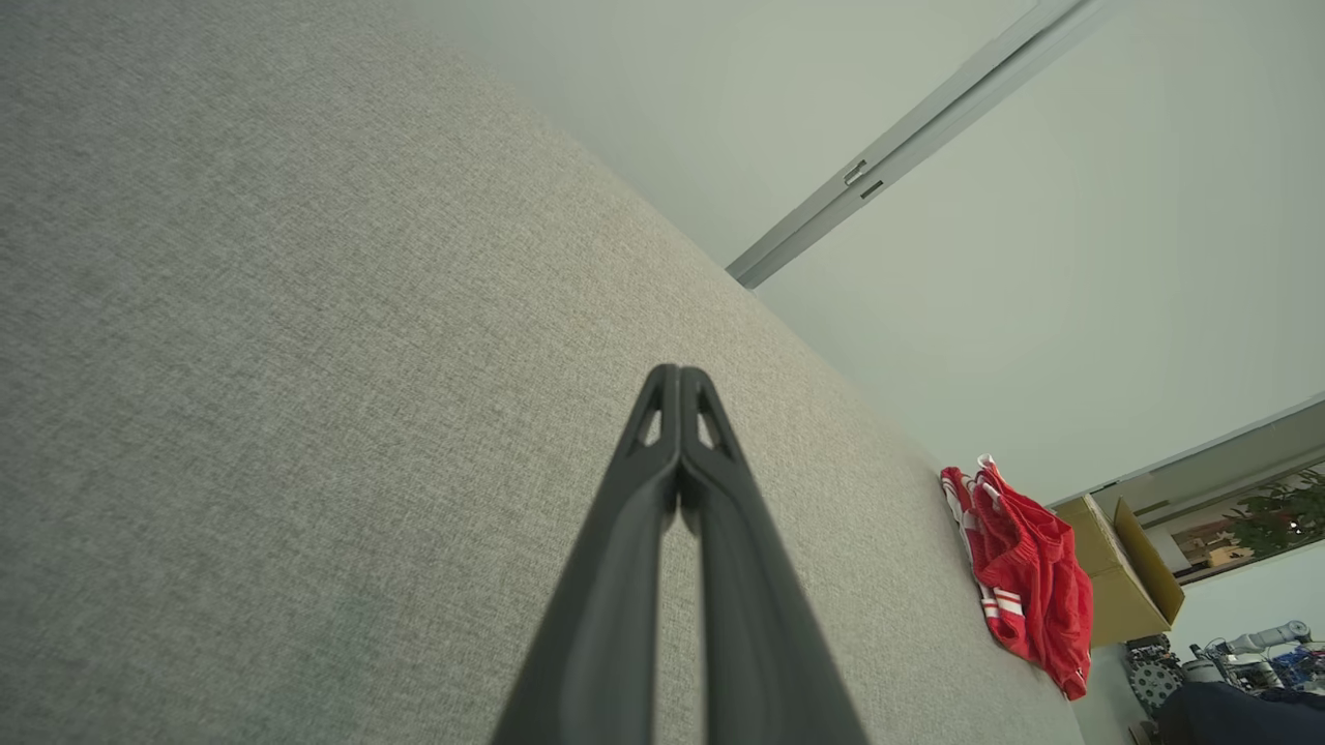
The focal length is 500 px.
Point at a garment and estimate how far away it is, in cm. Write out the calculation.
Pixel: (1024, 578)
Endpoints: (980, 593), (1078, 562)
Size in pixels = √((1078 - 980)² + (593 - 562)²) = 103 px
Physical size ≈ 9.0 cm
Depth = focal length · physical size / size in pixels = 500 · 9.0 / 103 = 43.7 cm
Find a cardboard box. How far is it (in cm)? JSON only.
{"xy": [1123, 568], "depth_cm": 101.6}
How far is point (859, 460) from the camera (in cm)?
44.4
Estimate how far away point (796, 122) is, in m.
0.721
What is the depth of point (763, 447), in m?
0.342
